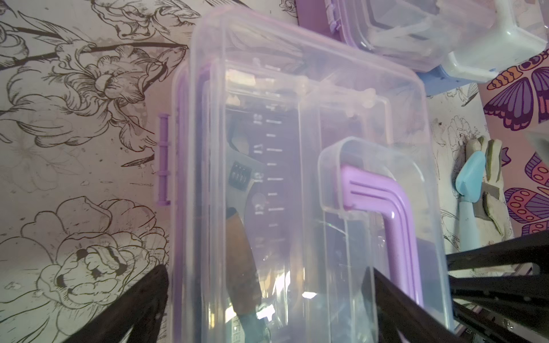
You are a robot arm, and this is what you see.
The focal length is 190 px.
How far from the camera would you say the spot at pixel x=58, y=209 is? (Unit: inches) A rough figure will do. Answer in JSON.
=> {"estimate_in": 6}
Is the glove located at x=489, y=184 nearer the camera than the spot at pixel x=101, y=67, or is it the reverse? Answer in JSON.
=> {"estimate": "spot at pixel x=101, y=67"}
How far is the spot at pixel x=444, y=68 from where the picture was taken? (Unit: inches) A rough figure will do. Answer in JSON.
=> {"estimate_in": 10}
